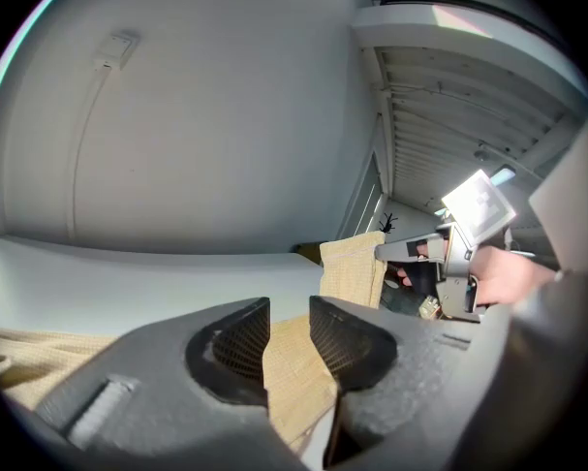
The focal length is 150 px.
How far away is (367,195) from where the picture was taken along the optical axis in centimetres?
302.3

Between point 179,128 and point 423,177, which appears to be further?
point 423,177

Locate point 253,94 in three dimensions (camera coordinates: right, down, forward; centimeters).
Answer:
(-14.6, -51.0, 38.5)

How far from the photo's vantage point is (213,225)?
51.1cm

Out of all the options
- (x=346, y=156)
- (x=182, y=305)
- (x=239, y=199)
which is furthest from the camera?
(x=346, y=156)

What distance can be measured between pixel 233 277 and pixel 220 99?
56.1cm

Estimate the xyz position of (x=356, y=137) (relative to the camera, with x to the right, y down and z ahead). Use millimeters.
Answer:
(601, -922, 1149)

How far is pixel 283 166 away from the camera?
2.151 ft

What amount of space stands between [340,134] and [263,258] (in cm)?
102.3

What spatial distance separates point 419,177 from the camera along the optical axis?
2721mm

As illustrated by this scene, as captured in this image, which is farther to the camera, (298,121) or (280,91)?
(298,121)

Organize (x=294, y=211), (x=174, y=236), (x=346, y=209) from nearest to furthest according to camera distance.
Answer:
(x=174, y=236)
(x=294, y=211)
(x=346, y=209)

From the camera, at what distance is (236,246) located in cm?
64.1

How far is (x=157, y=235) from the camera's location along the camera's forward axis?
1.187 ft

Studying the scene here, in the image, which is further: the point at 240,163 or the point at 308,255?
the point at 308,255

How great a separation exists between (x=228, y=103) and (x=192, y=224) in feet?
1.42

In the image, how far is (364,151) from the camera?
4.725 ft

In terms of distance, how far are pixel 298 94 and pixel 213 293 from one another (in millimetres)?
852

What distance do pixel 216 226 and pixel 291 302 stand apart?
39.2cm

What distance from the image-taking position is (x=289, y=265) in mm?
598

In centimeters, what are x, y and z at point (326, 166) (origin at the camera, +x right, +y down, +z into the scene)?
(23.4, -48.7, 95.1)

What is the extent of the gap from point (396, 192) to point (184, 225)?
570.1 cm

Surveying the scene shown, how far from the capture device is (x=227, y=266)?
1.419 ft
